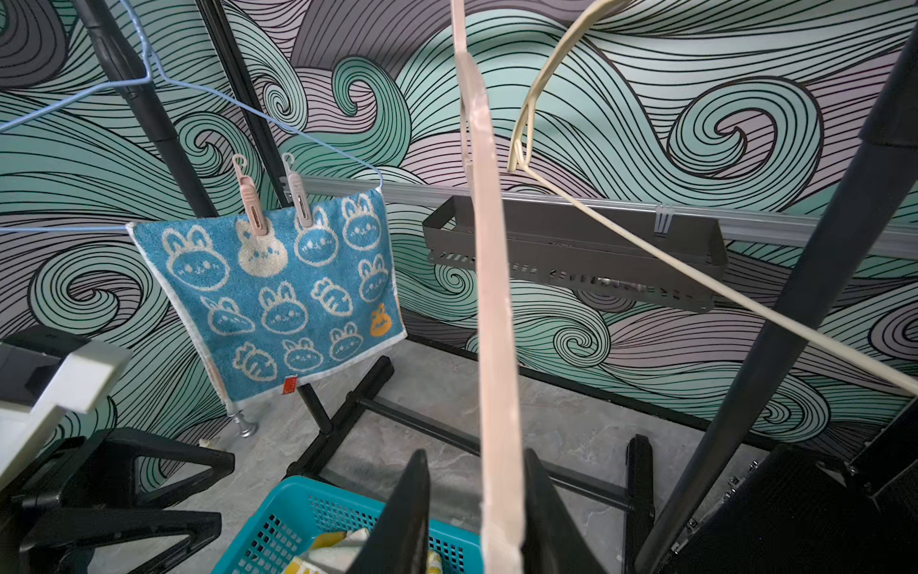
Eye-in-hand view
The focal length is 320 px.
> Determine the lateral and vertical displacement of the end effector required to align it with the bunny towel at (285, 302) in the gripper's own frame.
left by 226 mm, then down by 106 mm
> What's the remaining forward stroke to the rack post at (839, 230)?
about 92 mm
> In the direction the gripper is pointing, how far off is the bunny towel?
about 278 mm
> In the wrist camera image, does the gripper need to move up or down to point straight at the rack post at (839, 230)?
up
